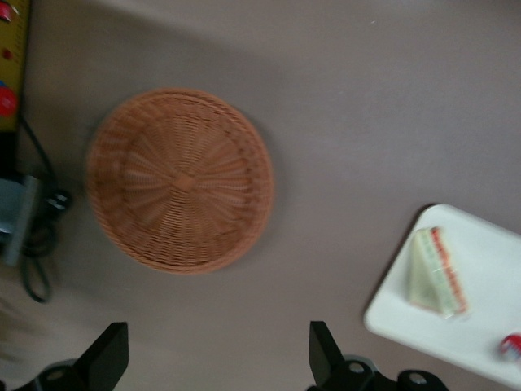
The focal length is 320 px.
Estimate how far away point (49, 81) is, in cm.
51.0
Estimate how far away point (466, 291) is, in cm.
57.6
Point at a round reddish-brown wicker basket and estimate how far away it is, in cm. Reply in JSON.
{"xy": [180, 175], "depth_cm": 52.0}
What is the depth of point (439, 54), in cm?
49.4
